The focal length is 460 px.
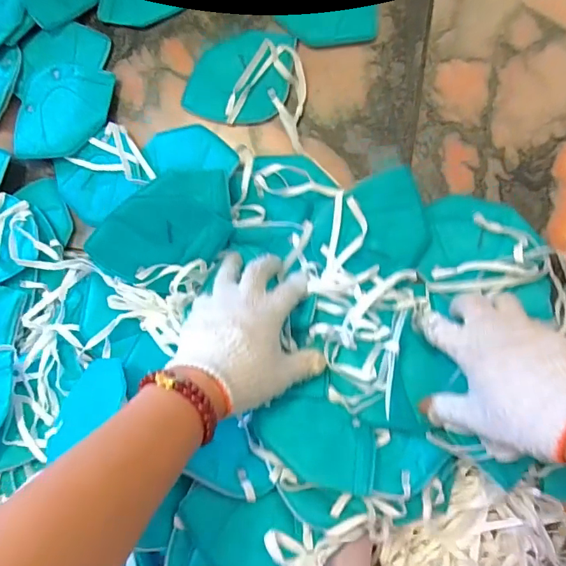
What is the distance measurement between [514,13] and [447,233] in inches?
9.63

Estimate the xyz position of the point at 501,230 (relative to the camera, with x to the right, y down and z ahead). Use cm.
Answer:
(21.0, -5.0, 43.9)

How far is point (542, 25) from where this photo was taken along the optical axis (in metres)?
0.471

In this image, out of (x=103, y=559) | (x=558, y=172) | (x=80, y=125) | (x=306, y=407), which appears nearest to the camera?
(x=103, y=559)

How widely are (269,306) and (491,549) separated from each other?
303 millimetres

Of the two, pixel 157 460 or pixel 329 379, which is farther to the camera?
pixel 329 379

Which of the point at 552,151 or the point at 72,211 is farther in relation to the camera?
the point at 72,211

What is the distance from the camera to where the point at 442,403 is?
1.309 ft

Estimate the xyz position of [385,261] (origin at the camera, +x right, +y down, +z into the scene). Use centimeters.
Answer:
(10.2, -2.2, 45.5)

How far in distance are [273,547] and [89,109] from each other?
49.1 centimetres

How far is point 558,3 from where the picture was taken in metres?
0.474

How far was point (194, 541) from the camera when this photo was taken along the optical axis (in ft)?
1.212

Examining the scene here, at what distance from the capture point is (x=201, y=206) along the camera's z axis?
1.522ft

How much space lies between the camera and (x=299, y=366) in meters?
0.410

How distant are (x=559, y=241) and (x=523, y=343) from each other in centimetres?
15.3

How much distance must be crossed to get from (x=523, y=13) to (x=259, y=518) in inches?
21.89

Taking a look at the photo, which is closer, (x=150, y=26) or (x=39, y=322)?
(x=39, y=322)

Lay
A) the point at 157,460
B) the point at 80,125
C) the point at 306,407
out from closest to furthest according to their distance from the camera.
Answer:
the point at 157,460, the point at 306,407, the point at 80,125

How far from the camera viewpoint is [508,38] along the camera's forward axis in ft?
1.557

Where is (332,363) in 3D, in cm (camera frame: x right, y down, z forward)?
(4.7, 7.6, 43.1)

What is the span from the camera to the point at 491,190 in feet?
1.543

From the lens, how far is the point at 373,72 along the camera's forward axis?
498 millimetres

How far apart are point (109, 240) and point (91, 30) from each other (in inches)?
10.95
